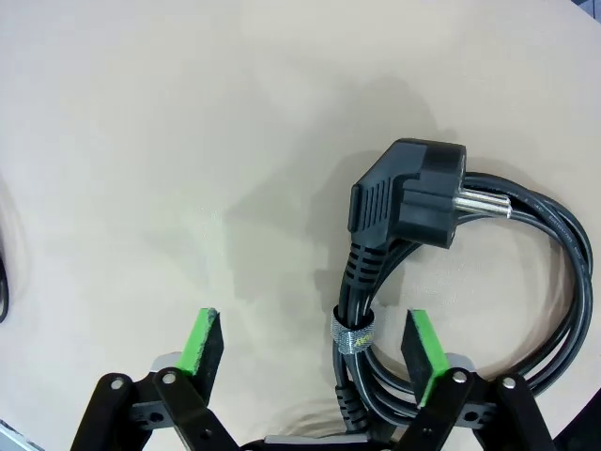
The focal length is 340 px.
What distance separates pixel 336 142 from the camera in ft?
0.426

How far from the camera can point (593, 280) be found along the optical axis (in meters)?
0.144

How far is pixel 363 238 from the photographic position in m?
0.121

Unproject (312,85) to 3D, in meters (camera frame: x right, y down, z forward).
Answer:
(0.004, -0.057, 0.122)

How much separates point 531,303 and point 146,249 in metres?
0.204

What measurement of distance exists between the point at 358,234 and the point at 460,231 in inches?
2.11

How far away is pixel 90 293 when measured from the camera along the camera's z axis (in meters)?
0.175

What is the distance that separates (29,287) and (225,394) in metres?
0.158

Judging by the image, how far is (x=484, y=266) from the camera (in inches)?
5.73

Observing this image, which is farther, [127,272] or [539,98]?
[127,272]

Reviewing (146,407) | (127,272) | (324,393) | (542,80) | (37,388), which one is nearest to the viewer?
(146,407)

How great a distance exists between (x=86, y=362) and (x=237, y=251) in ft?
0.539

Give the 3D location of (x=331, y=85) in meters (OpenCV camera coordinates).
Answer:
(0.011, -0.057, 0.121)

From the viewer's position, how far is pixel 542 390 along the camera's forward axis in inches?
5.98

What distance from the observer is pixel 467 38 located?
108 millimetres

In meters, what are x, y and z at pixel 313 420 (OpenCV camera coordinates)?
(0.007, 0.122, 0.199)

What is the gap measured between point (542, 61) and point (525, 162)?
47 millimetres

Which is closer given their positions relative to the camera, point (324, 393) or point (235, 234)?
point (235, 234)

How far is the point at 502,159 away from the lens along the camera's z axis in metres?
0.125

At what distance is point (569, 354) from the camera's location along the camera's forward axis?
0.465 feet

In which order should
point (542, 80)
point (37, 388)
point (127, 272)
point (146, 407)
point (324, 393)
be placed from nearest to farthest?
point (146, 407) < point (542, 80) < point (127, 272) < point (324, 393) < point (37, 388)

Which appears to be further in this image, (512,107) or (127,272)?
(127,272)

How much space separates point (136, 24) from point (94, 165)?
0.230 feet
